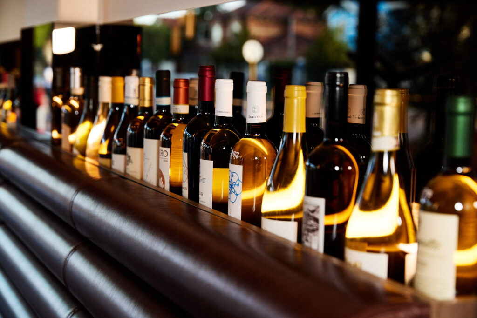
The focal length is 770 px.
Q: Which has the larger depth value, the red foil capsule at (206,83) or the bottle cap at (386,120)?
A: The red foil capsule.
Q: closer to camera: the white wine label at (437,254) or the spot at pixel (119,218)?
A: The white wine label at (437,254).
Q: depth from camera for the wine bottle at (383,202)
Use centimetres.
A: 99.1 cm.
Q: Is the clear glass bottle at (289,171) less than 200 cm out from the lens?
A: Yes.
